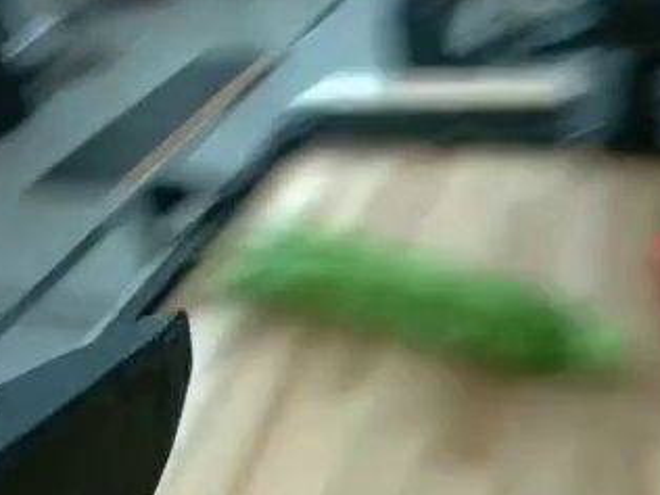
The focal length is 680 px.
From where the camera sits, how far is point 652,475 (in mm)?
344

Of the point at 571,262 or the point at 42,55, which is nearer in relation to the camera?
the point at 571,262

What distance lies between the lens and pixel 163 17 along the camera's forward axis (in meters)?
4.41

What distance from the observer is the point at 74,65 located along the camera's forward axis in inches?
151.71

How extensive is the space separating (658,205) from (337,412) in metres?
0.32

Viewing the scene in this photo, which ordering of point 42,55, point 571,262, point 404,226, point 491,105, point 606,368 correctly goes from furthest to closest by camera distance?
point 42,55
point 491,105
point 404,226
point 571,262
point 606,368

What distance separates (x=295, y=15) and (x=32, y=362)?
274.0 centimetres

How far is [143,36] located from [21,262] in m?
2.28

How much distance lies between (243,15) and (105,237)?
2.28m

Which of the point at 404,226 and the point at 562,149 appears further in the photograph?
the point at 562,149

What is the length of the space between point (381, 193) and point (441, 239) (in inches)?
3.88

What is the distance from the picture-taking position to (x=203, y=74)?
11.321 ft

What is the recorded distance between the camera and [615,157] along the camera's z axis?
601mm

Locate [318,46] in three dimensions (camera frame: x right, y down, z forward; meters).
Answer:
(-0.050, -1.032, 3.464)

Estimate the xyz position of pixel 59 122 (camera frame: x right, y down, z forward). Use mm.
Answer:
(-1262, -594, 3287)

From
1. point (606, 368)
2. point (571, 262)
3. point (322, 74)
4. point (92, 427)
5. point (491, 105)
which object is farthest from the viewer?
point (322, 74)

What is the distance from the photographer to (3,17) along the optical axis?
320.9cm

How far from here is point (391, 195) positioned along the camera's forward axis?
2.036ft

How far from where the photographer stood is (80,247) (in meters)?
2.31

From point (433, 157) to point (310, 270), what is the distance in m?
0.23

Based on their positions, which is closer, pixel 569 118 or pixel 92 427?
pixel 92 427

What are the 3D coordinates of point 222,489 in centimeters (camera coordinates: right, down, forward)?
(-6.0, 13.8, 39.7)

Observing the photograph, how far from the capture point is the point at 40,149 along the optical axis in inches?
119.80
